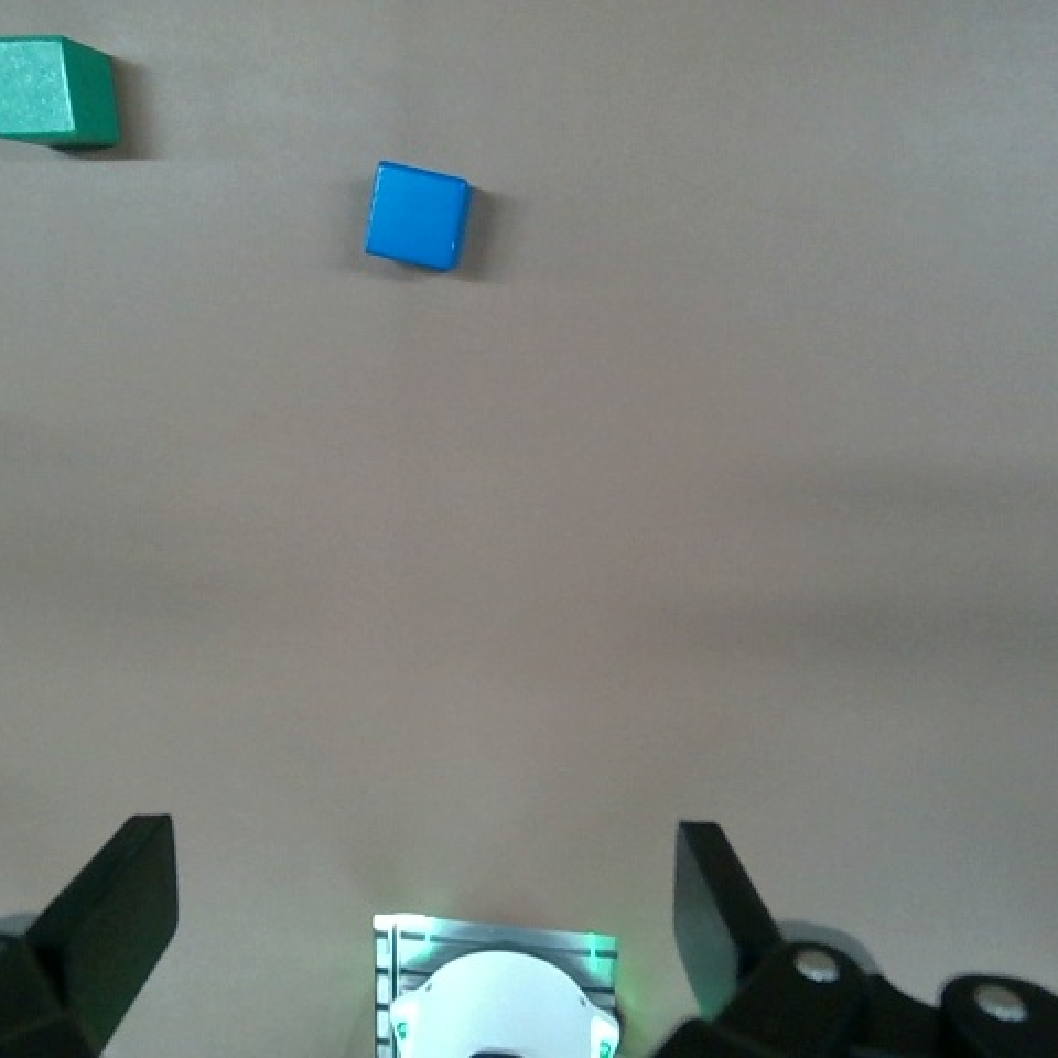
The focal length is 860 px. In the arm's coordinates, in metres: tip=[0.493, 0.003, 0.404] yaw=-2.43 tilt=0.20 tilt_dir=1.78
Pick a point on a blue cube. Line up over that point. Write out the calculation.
Blue cube: at (419, 214)
Going straight down, the gripper lands at: (527, 442)
Gap right in the image: about -0.058 m
Gap up in the image: about 0.138 m
Image right, in the arm's axes = (cos(yaw), sin(yaw)) = (cos(-2.43), sin(-2.43)) = (-0.757, -0.653)
Image up, in the arm's axes = (-sin(yaw), cos(yaw)) = (0.653, -0.757)
Move = gap right * image right + gap up * image up = -0.058 * (-0.757, -0.653) + 0.138 * (0.653, -0.757) = (0.134, -0.067) m
Goal = tip + move = (0.493, 0.003) + (0.134, -0.067) = (0.627, -0.064) m
Length of the move = sqrt(0.134^2 + (-0.067)^2) = 0.150 m
Lined up before moving (within 0.02 m)? 0.150 >= 0.02, so no
